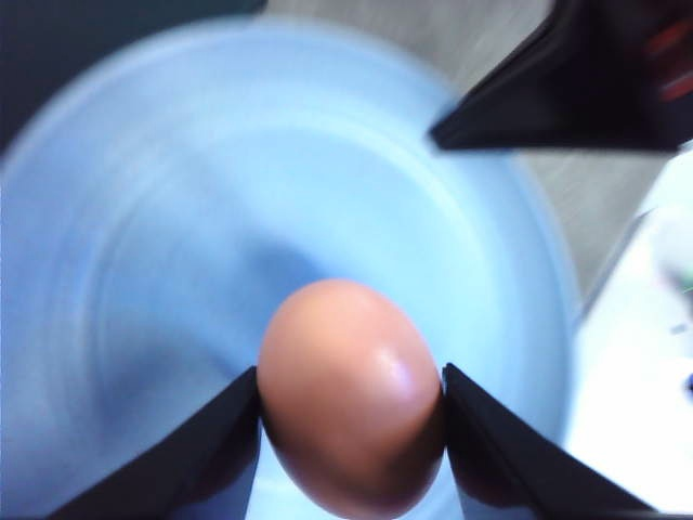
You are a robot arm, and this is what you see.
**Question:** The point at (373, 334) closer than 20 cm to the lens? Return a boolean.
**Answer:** True

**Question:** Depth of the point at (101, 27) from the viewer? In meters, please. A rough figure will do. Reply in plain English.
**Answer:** The z-distance from the camera to the point at (101, 27) is 0.26 m.

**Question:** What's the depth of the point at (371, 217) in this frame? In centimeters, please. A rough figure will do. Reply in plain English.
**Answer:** The point at (371, 217) has a depth from the camera of 21 cm.

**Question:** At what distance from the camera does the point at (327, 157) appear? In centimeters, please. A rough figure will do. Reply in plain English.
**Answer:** From the viewpoint of this photo, the point at (327, 157) is 20 cm away.

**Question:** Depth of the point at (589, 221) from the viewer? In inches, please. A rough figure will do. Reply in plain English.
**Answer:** The point at (589, 221) appears at a camera distance of 13 in.

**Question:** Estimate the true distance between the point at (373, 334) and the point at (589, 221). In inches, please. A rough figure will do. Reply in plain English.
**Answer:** The Euclidean distance from the point at (373, 334) to the point at (589, 221) measures 11 in.

